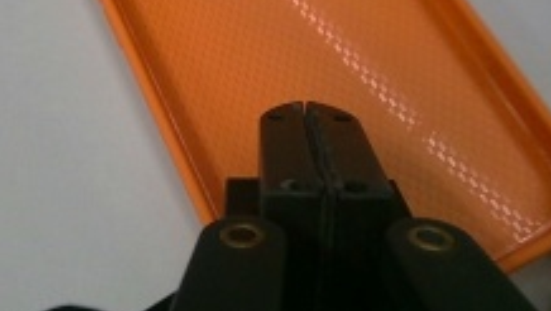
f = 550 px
> At what distance from the camera does the spot at (347, 26) appear? Round it.
approx. 5 in
> At what distance from the camera does the spot at (289, 206) appear? Round it.
approx. 3 in
> At what distance from the camera does the spot at (468, 125) appear? Round it.
approx. 5 in
